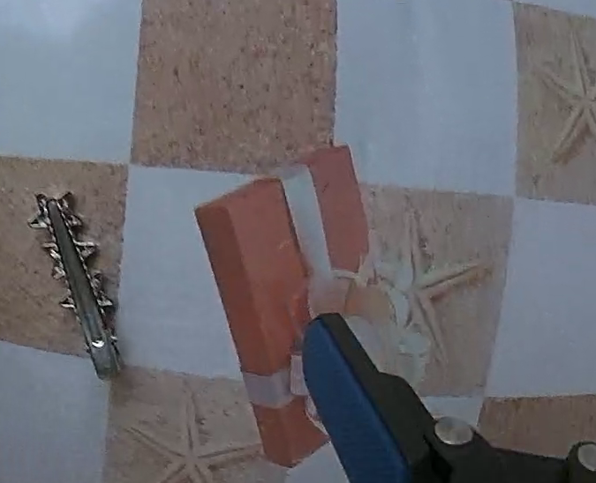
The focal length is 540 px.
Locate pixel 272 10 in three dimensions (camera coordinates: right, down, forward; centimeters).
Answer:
(-0.5, -7.3, 16.3)

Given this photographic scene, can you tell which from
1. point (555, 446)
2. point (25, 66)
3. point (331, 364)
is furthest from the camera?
point (555, 446)

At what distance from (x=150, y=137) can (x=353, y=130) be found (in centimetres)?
6.5

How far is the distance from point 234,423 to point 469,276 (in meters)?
0.090

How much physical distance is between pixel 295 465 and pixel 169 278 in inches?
3.08

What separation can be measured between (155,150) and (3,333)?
0.279 feet

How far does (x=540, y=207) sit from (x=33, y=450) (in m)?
0.197

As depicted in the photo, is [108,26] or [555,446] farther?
[555,446]

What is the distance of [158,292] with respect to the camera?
17.0 centimetres

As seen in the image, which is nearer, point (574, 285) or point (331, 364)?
point (331, 364)

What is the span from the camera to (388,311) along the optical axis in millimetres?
174

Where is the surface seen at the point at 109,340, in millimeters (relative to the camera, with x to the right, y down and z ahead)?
(-58, 32, 162)

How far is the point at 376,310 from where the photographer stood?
0.174 metres

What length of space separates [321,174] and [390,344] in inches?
2.32

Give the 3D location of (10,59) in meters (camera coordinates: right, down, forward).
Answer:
(-0.097, -0.063, 0.160)

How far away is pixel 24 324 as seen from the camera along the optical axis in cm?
16.9

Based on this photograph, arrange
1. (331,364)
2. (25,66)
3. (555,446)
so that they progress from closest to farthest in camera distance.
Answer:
(331,364) < (25,66) < (555,446)

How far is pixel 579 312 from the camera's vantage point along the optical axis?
178 millimetres

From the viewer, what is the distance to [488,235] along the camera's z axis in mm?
173

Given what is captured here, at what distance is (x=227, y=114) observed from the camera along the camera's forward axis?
16.6cm

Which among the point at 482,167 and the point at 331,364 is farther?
the point at 482,167

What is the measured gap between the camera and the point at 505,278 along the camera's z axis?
6.89 inches

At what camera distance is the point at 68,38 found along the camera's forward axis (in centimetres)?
16.1
